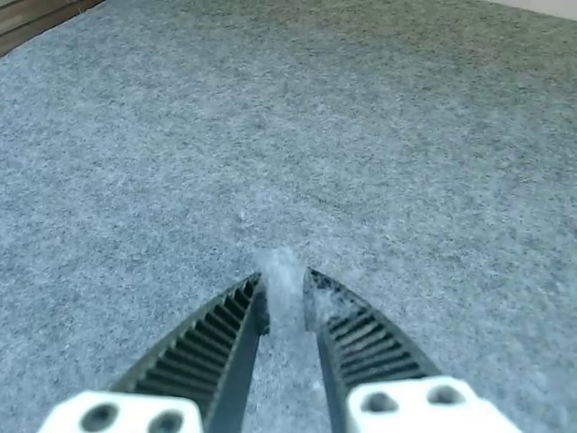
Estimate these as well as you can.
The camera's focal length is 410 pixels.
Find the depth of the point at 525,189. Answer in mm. It's about 252 millimetres away.
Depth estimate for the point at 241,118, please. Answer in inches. Roughly 12.4 inches.
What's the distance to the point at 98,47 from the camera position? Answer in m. 0.399 metres, roughly.
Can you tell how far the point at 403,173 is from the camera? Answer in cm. Maybe 26.8 centimetres.
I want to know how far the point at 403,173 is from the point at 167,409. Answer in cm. I'd say 22.5 centimetres.
